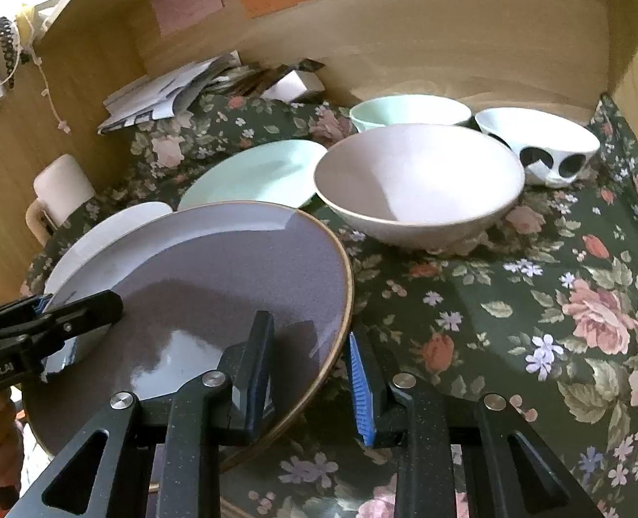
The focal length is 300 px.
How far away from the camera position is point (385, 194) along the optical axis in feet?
0.859

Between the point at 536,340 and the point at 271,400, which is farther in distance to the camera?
the point at 536,340

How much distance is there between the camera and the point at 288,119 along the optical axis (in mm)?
353

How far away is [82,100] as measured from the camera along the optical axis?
34.5 cm

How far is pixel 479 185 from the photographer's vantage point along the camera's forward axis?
0.222m

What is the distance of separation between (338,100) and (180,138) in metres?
0.236

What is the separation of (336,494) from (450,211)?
21.6cm

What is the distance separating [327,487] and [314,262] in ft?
0.377

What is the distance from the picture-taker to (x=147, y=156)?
0.393 metres

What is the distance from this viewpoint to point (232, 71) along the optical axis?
36.0cm

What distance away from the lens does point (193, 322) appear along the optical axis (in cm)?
14.4

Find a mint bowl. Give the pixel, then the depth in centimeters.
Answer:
(407, 112), 36.8 centimeters

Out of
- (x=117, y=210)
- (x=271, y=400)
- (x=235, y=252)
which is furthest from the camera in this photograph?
(x=117, y=210)

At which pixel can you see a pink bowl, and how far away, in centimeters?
(417,179), 26.2 centimeters

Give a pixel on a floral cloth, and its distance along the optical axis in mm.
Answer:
(559, 317), 139 mm

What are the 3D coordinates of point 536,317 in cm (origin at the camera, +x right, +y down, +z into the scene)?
(13.0, 3.6, 14.5)

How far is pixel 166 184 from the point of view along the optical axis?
420 millimetres

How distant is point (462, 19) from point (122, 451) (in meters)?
0.458

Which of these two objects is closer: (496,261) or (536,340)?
(536,340)

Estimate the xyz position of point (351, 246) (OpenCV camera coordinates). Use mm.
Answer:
(25, -9, 236)
